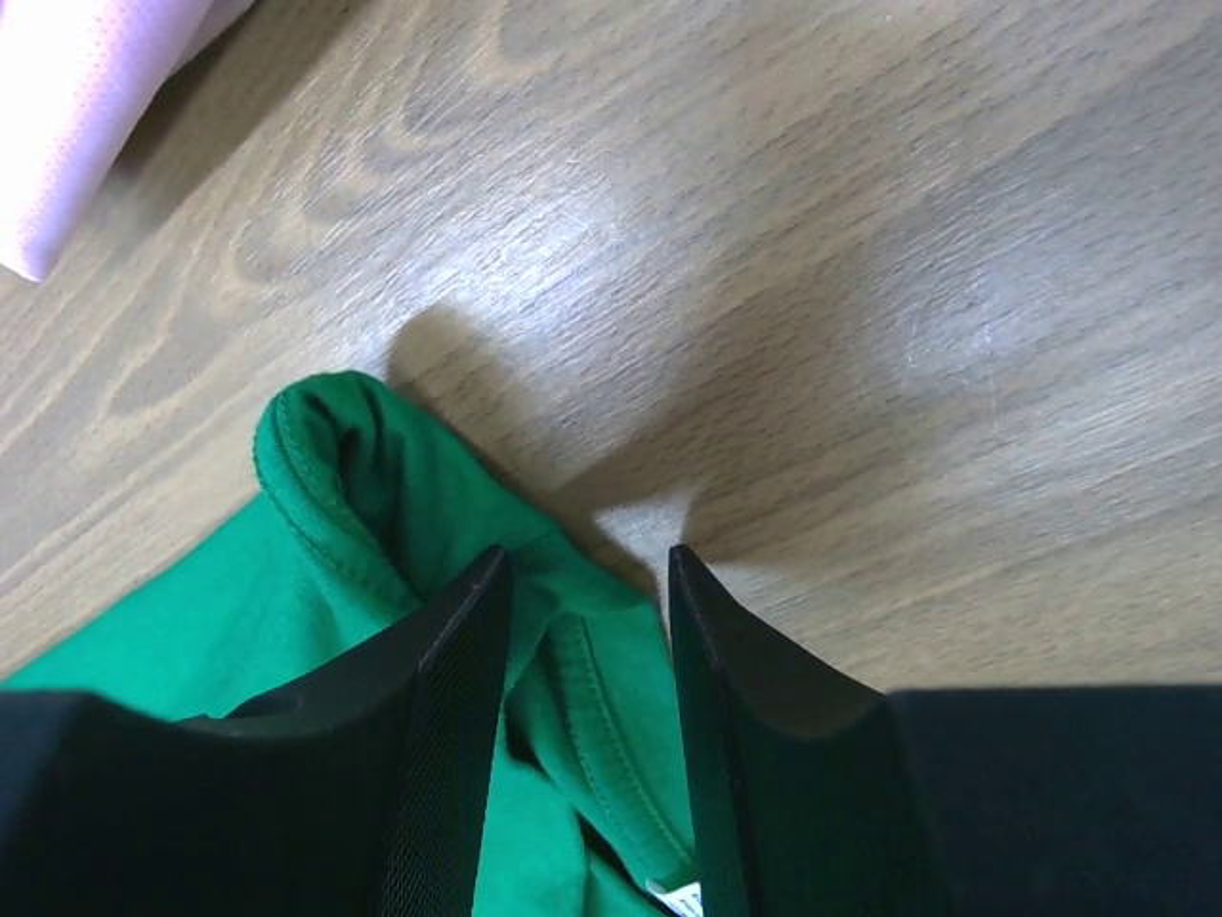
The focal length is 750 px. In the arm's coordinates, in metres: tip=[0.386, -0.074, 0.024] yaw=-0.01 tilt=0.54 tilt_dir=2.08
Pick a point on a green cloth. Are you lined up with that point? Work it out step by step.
Green cloth: pixel (375, 507)
Spot straight below the gripper: (600, 538)
Gap right in the image ≈ -0.040 m
Gap up in the image ≈ 0.012 m
Image right, in the arm's axes = (cos(yaw), sin(yaw)) = (cos(-0.01), sin(-0.01)) = (1.000, -0.010)
Image up, in the arm's axes = (-sin(yaw), cos(yaw)) = (0.010, 1.000)
Move = gap right × image right + gap up × image up = -0.040 × (1.000, -0.010) + 0.012 × (0.010, 1.000) = (-0.040, 0.012) m
New position = tip + move = (0.386, -0.074) + (-0.040, 0.012) = (0.346, -0.062) m
Distance to move = √((-0.040)² + 0.012²) = 0.042 m
Lined up (within 0.02 m)? 0.042 ≥ 0.02, so no
